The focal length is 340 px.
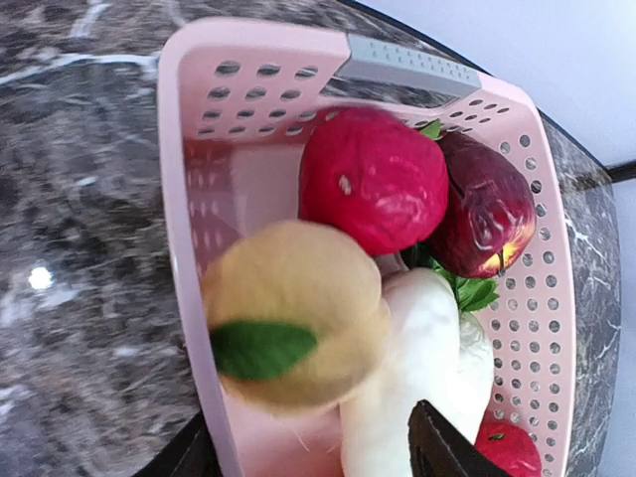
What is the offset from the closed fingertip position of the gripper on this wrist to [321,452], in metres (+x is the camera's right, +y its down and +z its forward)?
(0.004, 0.059, 0.065)

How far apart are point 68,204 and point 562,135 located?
550mm

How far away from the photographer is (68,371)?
12.4cm

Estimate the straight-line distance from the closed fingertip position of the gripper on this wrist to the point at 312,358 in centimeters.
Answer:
2.0

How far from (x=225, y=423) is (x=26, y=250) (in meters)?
0.128

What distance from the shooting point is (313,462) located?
0.155 metres

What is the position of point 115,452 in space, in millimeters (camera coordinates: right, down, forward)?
(-96, 105, 127)

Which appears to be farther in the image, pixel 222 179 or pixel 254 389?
pixel 222 179

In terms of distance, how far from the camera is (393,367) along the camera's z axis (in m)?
0.133

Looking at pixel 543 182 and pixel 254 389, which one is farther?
pixel 543 182

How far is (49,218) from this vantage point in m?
0.128

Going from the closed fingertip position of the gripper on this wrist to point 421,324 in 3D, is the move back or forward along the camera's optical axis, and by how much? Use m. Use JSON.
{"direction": "forward", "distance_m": 0.049}

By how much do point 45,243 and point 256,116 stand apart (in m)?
0.116

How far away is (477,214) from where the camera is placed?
0.476ft

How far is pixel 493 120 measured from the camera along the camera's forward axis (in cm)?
17.4

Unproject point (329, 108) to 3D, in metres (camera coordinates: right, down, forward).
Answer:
(0.009, -0.058, 0.143)

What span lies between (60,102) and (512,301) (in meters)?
0.284

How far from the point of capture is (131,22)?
153 millimetres

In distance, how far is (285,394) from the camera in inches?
3.90

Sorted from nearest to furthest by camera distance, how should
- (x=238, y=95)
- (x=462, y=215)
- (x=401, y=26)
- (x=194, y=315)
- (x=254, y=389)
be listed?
(x=194, y=315) → (x=254, y=389) → (x=238, y=95) → (x=462, y=215) → (x=401, y=26)

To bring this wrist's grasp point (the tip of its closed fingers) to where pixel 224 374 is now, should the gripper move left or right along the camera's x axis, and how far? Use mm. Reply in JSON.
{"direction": "left", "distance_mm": 29}

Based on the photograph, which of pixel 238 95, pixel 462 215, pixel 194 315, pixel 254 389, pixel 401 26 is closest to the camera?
pixel 194 315

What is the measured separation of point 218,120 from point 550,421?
0.850ft

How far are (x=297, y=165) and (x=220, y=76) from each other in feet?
0.238

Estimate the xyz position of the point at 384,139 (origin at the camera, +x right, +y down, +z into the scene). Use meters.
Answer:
(0.030, -0.040, 0.129)

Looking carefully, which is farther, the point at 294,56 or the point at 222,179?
the point at 222,179

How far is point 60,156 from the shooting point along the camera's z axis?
0.437ft
